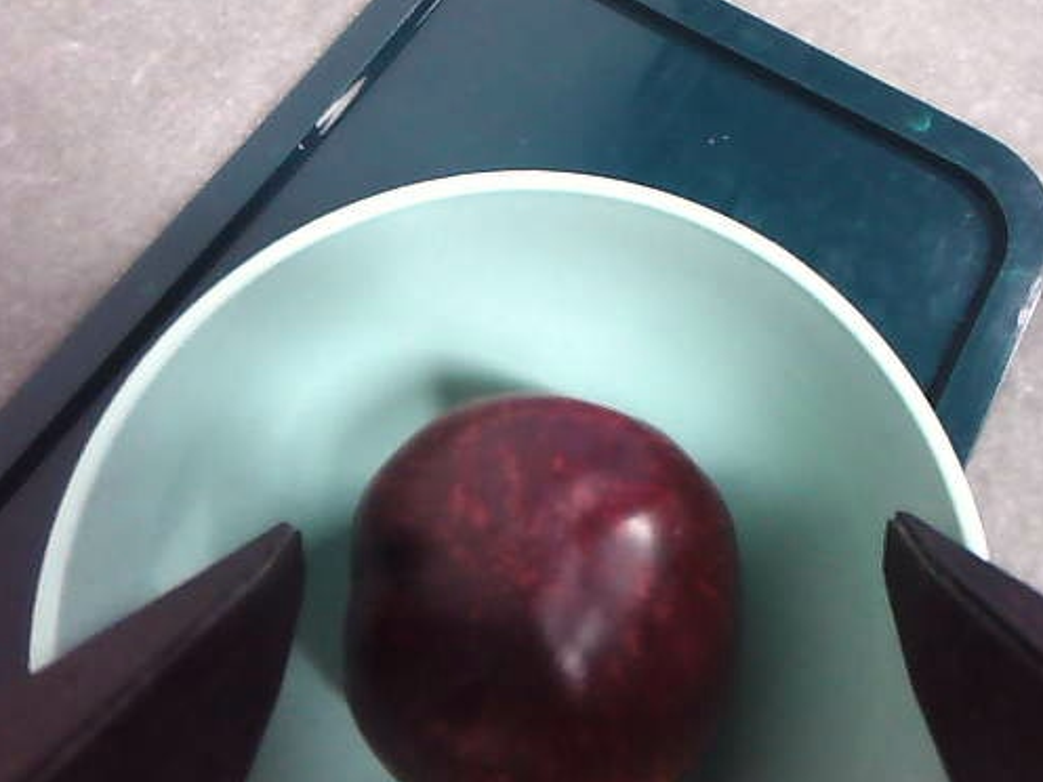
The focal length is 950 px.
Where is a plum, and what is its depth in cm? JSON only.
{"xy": [543, 606], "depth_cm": 12.3}
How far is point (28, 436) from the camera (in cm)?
18.1
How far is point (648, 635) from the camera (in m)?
0.126
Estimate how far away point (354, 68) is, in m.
0.221
